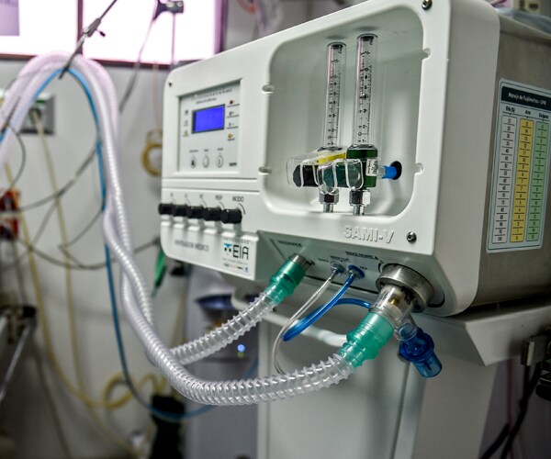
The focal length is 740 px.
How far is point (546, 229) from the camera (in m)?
0.776
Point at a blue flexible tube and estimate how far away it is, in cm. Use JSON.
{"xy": [325, 309], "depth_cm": 73.7}
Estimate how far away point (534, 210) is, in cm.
75.5
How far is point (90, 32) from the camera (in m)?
1.016
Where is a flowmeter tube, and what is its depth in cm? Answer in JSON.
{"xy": [365, 90], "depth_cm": 74.8}
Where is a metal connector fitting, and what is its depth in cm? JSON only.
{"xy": [408, 284], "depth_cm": 68.8}
